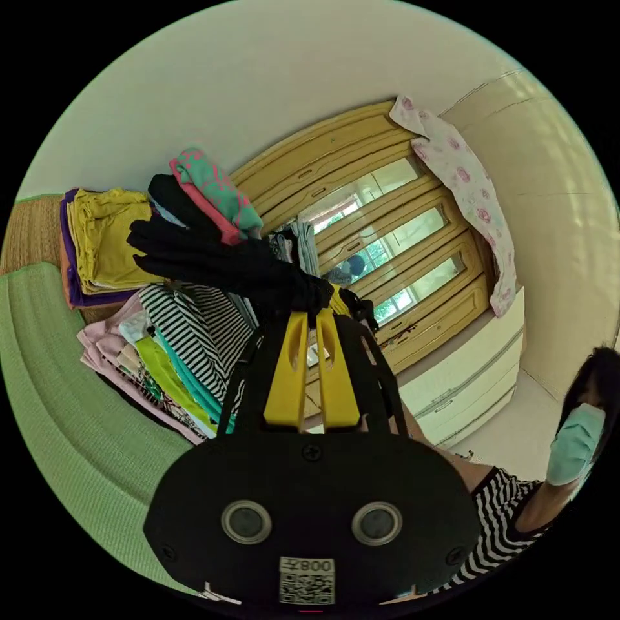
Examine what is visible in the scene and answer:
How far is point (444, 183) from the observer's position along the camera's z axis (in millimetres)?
773

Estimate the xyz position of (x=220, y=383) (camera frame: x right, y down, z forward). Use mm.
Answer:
(-178, 133, 318)

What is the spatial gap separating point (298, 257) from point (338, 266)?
42.1cm

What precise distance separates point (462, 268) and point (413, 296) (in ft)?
1.656

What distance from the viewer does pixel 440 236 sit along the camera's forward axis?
986 mm

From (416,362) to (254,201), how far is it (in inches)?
63.17

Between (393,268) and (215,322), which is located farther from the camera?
(393,268)

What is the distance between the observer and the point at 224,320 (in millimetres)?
410

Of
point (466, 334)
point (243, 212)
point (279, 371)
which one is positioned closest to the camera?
point (279, 371)

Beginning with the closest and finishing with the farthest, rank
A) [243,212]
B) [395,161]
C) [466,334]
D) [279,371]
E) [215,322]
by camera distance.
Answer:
[279,371], [215,322], [243,212], [395,161], [466,334]

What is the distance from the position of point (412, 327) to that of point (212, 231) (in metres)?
1.317

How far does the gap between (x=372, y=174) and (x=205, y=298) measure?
1.130 meters

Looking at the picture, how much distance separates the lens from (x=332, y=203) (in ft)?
3.036

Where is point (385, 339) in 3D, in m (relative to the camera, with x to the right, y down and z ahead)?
(0.522, 0.168, 1.213)

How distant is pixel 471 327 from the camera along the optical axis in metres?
1.204

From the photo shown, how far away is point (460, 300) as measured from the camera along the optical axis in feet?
3.722

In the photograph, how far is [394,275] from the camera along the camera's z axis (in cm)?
108.1

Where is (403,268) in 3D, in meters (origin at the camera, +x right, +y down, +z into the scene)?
(0.596, -0.303, 1.067)

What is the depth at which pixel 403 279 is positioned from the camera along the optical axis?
1091 mm

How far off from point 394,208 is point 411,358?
107.5 centimetres

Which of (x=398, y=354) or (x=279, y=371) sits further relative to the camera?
(x=398, y=354)

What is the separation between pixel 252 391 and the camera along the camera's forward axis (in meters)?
0.070
